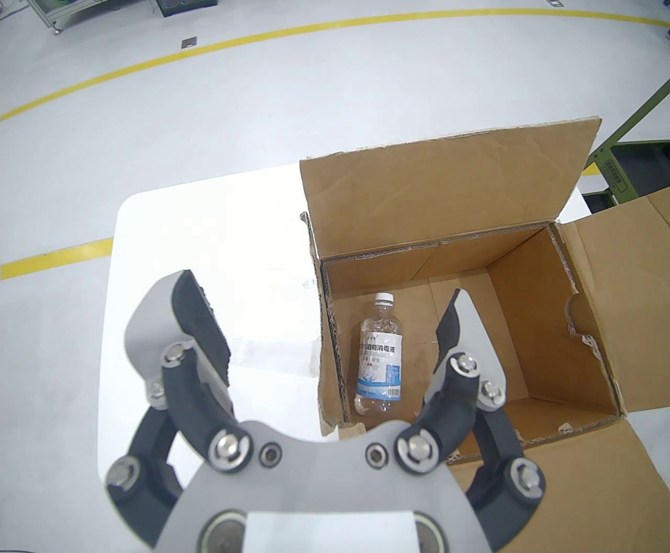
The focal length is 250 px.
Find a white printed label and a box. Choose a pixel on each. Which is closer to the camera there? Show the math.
White printed label: at (380, 365), depth ≈ 35.4 cm
Box: at (573, 306), depth ≈ 29.0 cm
Compare the depths: 29.0 < 35.4
Closer to the camera: box
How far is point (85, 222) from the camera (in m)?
1.257
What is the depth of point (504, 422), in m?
0.077
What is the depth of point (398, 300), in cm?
44.6
